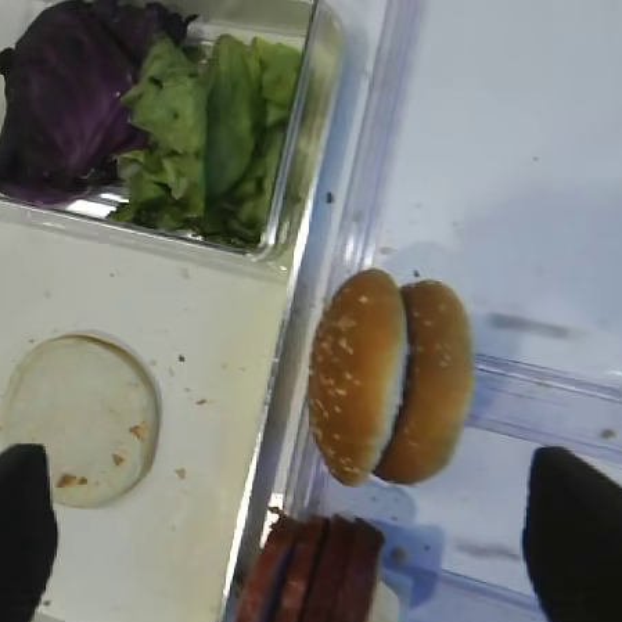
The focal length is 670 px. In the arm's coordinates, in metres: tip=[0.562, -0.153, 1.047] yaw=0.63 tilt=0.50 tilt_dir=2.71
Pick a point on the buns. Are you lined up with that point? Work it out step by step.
Buns: pixel (387, 377)
Where the gripper would land: (383, 418)
Offset right in the picture ≈ 0.002 m
Offset up in the picture ≈ 0.016 m
Picture right, in the arm's axes = (cos(yaw), sin(yaw)) = (cos(0.63), sin(0.63)) = (0.808, 0.589)
Picture up, in the arm's axes = (-sin(yaw), cos(yaw)) = (-0.589, 0.808)
Move = offset right × picture right + offset up × picture up = 0.002 × (0.808, 0.589) + 0.016 × (-0.589, 0.808) = (-0.008, 0.014) m
Target = tip + move = (0.562, -0.153) + (-0.008, 0.014) = (0.554, -0.139) m
Length of the move = √((-0.008)² + 0.014²) = 0.016 m
Lined up (within 0.02 m)? 0.016 < 0.02, so yes
